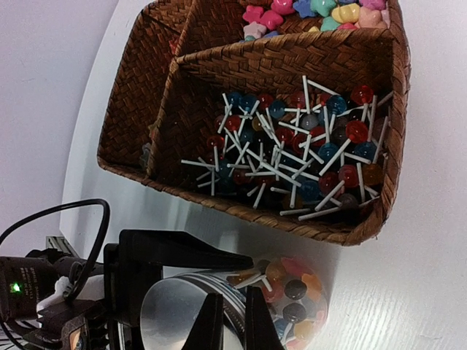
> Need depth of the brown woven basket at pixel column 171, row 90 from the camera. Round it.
18 cm
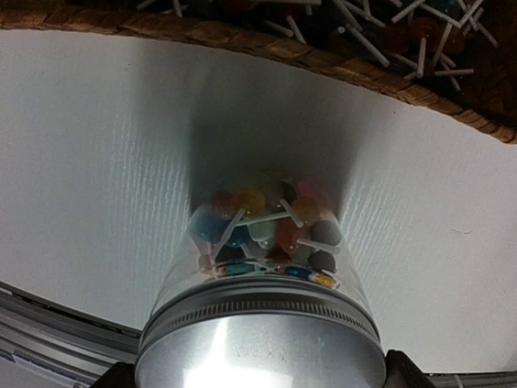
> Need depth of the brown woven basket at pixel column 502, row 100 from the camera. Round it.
9 cm
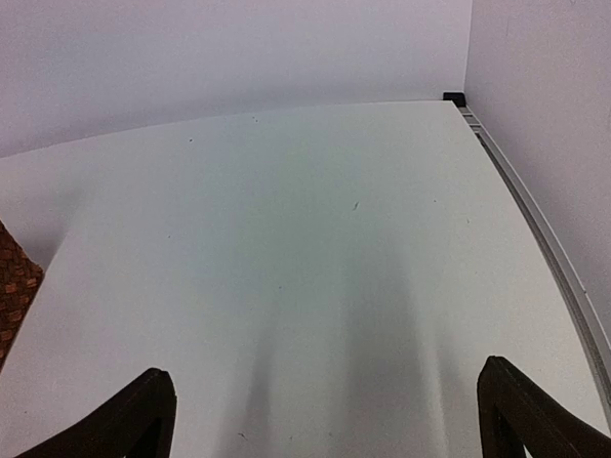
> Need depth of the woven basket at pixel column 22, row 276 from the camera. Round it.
22 cm
